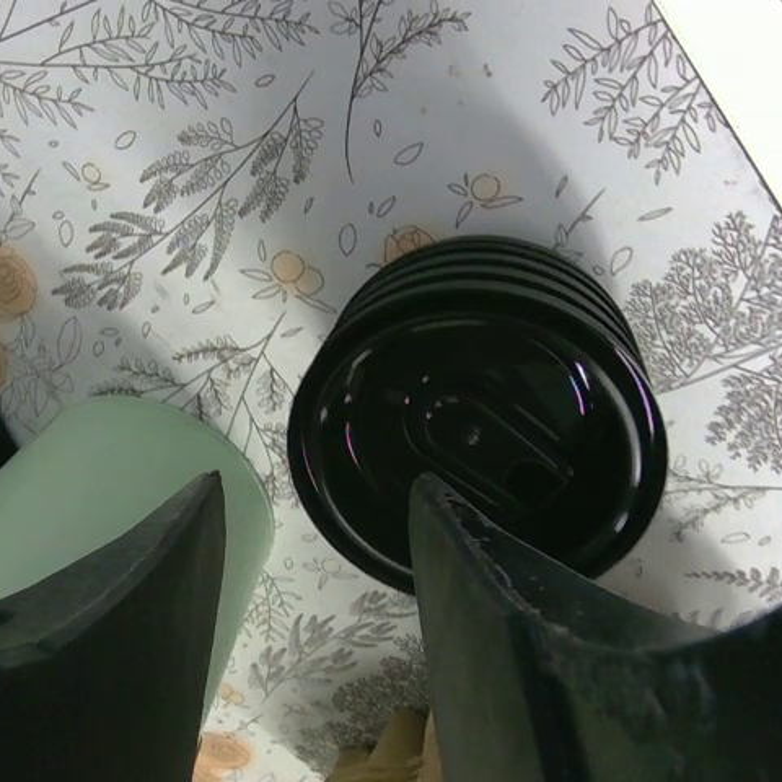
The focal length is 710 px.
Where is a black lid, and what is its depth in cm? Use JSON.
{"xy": [473, 383], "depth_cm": 17.3}
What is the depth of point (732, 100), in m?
0.175
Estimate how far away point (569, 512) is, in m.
0.181
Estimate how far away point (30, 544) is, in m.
0.191
